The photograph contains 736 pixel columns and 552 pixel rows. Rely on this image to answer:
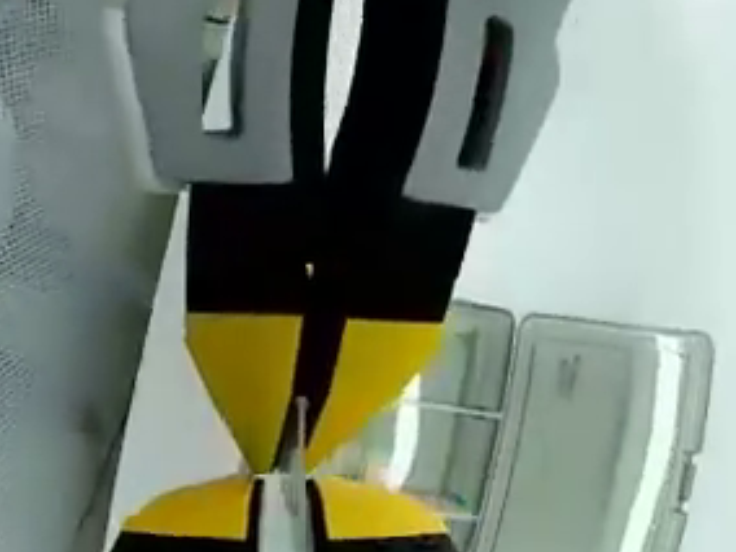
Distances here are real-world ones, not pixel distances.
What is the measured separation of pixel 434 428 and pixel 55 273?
220 millimetres

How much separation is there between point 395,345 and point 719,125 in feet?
1.406

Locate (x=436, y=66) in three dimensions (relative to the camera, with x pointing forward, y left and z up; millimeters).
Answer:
(84, -12, 34)

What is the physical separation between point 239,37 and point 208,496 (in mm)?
80

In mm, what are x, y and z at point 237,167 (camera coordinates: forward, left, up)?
(81, 20, 17)

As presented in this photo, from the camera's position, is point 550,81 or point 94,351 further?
point 94,351

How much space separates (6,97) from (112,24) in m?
0.076

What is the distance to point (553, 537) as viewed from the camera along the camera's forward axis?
254 mm

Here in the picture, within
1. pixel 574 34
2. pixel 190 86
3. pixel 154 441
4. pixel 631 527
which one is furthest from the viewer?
pixel 574 34

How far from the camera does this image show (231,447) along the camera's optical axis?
29.2cm

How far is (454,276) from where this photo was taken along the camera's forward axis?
103 mm

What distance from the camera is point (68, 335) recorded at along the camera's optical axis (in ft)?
0.928

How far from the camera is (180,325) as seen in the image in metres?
0.300

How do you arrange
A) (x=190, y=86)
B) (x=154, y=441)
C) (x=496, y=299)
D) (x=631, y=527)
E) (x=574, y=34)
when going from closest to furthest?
(x=190, y=86) → (x=631, y=527) → (x=154, y=441) → (x=496, y=299) → (x=574, y=34)

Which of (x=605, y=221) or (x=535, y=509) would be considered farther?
(x=605, y=221)

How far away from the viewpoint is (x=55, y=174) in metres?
0.256

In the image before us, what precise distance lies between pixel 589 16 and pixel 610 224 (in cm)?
17.3

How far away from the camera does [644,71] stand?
1.241ft

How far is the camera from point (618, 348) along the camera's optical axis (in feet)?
0.903

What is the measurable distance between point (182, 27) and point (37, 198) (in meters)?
0.234

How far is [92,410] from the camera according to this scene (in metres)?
0.300

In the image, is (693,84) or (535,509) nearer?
(535,509)

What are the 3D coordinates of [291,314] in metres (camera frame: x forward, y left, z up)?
(0.094, 0.013, -0.007)
